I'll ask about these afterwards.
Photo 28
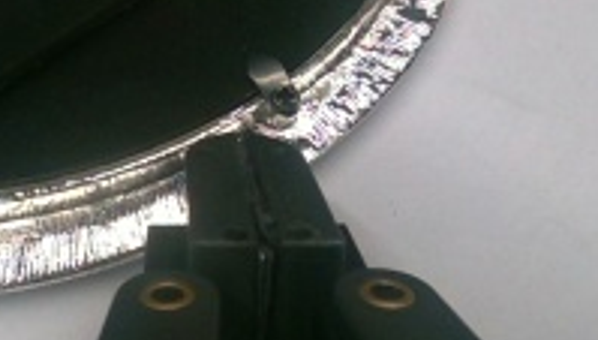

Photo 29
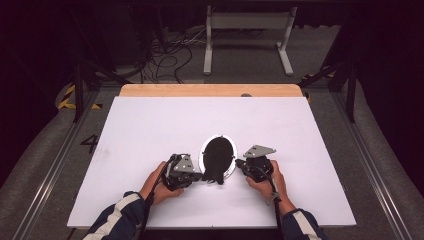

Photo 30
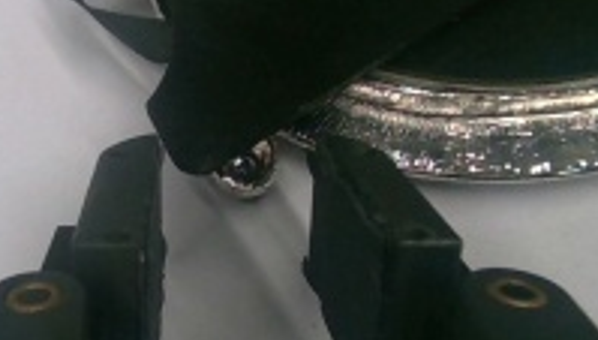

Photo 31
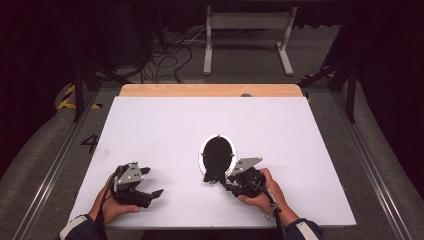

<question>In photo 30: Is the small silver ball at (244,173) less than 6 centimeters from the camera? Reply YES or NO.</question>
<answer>NO</answer>
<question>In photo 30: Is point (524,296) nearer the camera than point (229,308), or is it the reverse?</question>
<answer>Point (524,296)</answer>
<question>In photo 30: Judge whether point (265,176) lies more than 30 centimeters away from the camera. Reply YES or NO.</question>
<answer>NO</answer>
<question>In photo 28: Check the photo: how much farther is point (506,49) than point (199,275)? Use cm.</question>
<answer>About 7.4 centimeters</answer>
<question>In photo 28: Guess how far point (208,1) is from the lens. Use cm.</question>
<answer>About 11.3 centimeters</answer>
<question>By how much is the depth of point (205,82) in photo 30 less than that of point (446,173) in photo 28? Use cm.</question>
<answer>2.1 centimeters</answer>
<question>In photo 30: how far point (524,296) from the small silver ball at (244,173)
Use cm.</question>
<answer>About 5.5 centimeters</answer>
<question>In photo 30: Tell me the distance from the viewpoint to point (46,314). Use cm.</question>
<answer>About 6.1 centimeters</answer>
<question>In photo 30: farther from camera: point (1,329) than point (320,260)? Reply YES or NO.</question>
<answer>NO</answer>
